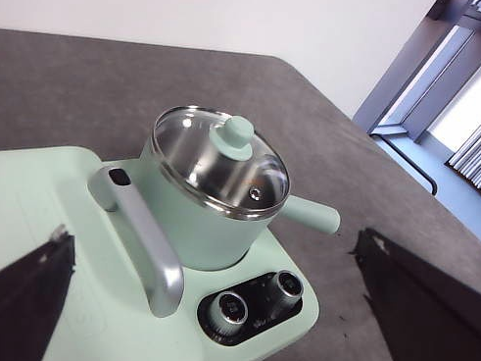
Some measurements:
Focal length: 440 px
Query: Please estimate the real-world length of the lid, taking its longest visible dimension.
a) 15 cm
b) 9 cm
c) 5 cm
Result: a)
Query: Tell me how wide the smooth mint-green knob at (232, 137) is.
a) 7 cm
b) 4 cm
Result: b)
